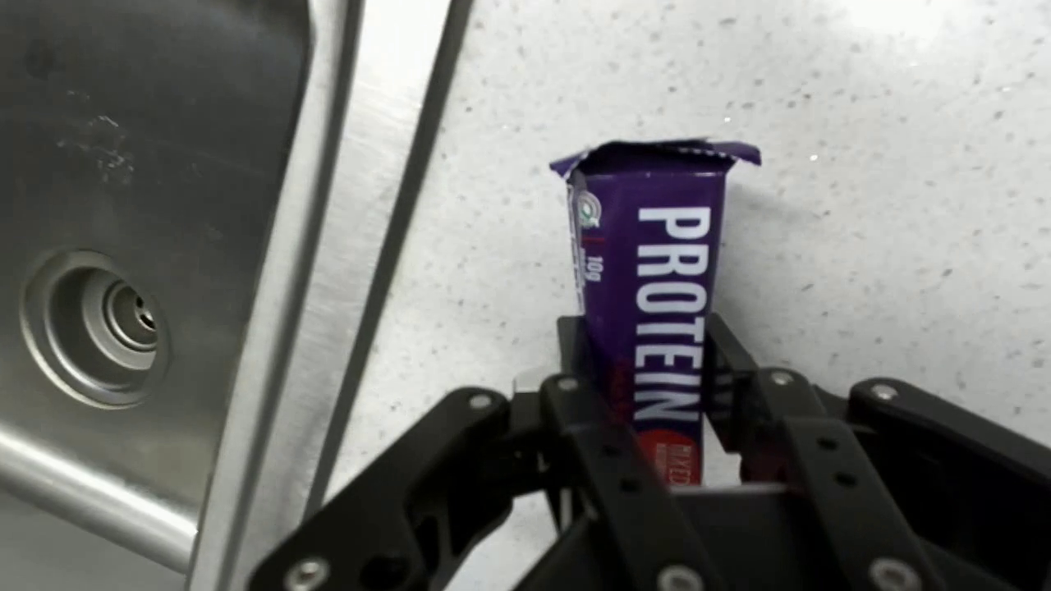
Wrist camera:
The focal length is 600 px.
Scanning the image like a line of Arabic text, which would you come to first, the purple bar marked PROTEIN or the drain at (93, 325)? Format: JSON
Answer: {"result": "the purple bar marked PROTEIN"}
Which of the purple bar marked PROTEIN or the drain could the wrist camera touch with a shorter straight move? Format: JSON
Answer: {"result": "the purple bar marked PROTEIN"}
If a photographer sorted just the purple bar marked PROTEIN and the drain into near and far layers, would the drain go in the background or the foreground? Format: JSON
Answer: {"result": "the background"}
Which side of the purple bar marked PROTEIN needs a block so the drain can't slide sideways into it, right or left, from the camera's view? Format: JSON
Answer: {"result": "left"}
